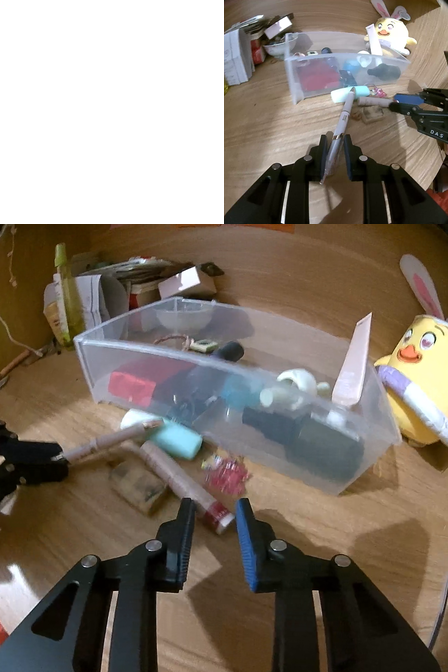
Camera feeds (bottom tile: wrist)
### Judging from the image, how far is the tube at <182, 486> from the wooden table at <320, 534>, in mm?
102mm

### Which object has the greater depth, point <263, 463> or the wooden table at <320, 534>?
point <263, 463>

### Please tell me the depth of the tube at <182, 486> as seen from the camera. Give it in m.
0.131m

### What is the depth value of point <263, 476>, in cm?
16.0cm

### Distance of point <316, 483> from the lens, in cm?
15.2cm

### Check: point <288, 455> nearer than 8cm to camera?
no

